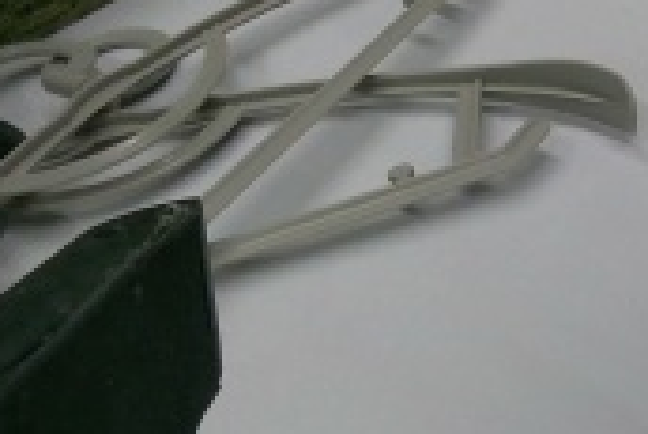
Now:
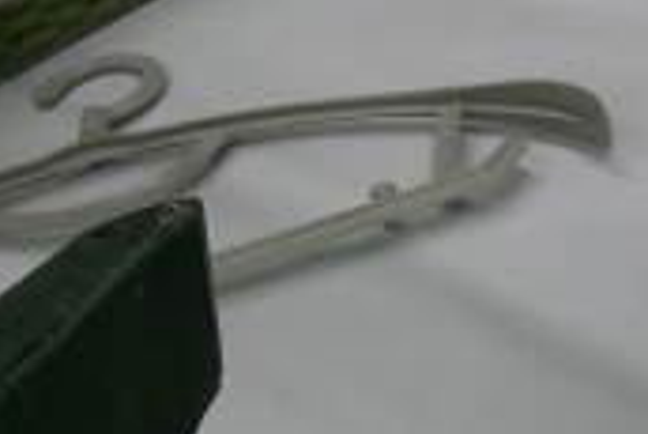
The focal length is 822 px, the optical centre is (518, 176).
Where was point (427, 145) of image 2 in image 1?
[446, 125]
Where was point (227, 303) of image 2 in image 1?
[240, 289]
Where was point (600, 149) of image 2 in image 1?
[622, 131]
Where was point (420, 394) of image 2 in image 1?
[439, 382]
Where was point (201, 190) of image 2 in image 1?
[211, 172]
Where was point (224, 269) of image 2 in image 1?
[236, 254]
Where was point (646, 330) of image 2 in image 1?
out of view
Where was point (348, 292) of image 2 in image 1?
[365, 276]
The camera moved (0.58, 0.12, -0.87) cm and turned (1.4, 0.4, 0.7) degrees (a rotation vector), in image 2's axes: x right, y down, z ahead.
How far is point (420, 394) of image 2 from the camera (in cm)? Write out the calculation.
In image 1: (439, 382)
Lens distortion: small
With the camera's turn undone = (439, 382) rotated by (-1.4, -0.4, -0.7) degrees = (435, 405)
Parallax in x = 435 - 420 = 15 px
Pixels from centre = 435 - 518 = -83 px
Depth = (focal length · move right - pixels from centre · move ahead) / parallax = (822 · 0.58 - (-83) · (-0.87)) / 15 = (476.76 - 72.21) / 15 = 404.55 / 15 = 27.0 cm
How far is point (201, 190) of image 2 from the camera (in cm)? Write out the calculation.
In image 1: (211, 172)
Lens distortion: small
With the camera's turn undone = (211, 172) rotated by (-1.4, -0.4, -0.7) degrees = (204, 196)
Parallax in y = 196 - 190 = 6 px, too small to triangulate
Depth by eye ≈ 34.3 cm
